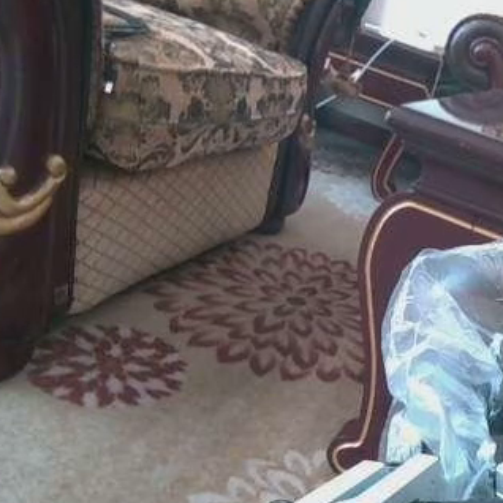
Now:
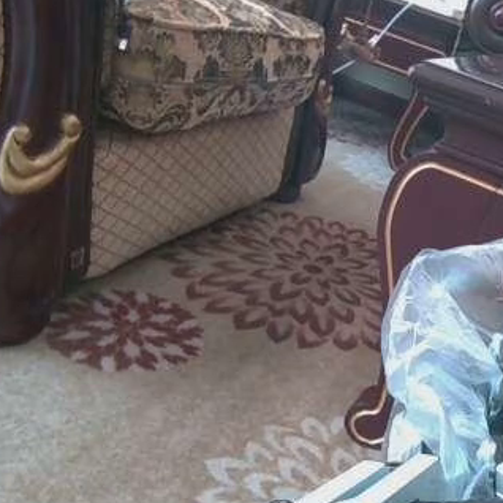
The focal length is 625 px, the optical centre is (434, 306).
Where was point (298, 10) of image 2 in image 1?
[281, 49]
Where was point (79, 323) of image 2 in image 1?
[62, 359]
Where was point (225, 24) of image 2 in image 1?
[209, 66]
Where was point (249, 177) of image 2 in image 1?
[232, 211]
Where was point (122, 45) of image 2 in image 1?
[108, 88]
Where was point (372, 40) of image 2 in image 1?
[355, 74]
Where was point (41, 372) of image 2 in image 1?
[23, 409]
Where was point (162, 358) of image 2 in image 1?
[145, 393]
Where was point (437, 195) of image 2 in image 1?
[415, 233]
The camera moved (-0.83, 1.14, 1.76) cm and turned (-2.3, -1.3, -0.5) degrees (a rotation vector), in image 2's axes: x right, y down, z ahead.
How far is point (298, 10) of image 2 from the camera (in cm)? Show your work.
Match in image 1: (281, 49)
Lens distortion: small
Without the rotation = (281, 49) rotated by (2.3, 1.3, 0.5) degrees = (296, 19)
Disparity in y = 19 - 10 = 9 px, too small to triangulate
Depth by eye ≈ 122.1 cm
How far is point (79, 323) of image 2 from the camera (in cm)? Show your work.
Match in image 1: (62, 359)
Lens distortion: small
Without the rotation = (62, 359) rotated by (2.3, 1.3, 0.5) degrees = (82, 330)
Disparity in y = 330 - 323 = 7 px, too small to triangulate
Depth by eye ≈ 89.6 cm
